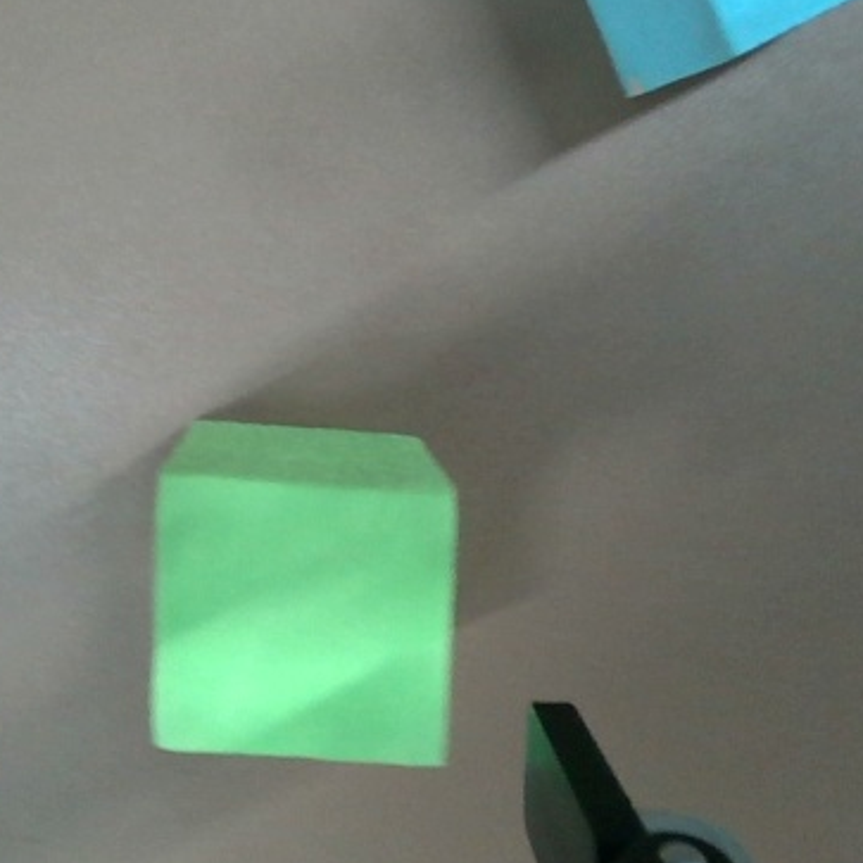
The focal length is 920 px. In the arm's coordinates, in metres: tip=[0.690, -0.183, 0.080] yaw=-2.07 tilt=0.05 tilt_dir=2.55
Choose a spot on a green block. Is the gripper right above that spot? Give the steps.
Green block: pixel (303, 602)
Where the gripper would land: (264, 688)
Offset right in the picture ~ 0.008 m
Offset up in the picture ~ 0.018 m
Picture right, in the arm's axes = (cos(yaw), sin(yaw)) = (cos(-2.07), sin(-2.07)) = (-0.479, -0.878)
Picture up, in the arm's axes = (-sin(yaw), cos(yaw)) = (0.878, -0.479)
Move = offset right * picture right + offset up * picture up = 0.008 * (-0.479, -0.878) + 0.018 * (0.878, -0.479) = (0.012, -0.016) m
Goal = tip + move = (0.690, -0.183) + (0.012, -0.016) = (0.702, -0.199) m
Distance to move = sqrt(0.012**2 + (-0.016)**2) = 0.02000 m
Lined up (within 0.02 m)? 0.02000 >= 0.02, so no
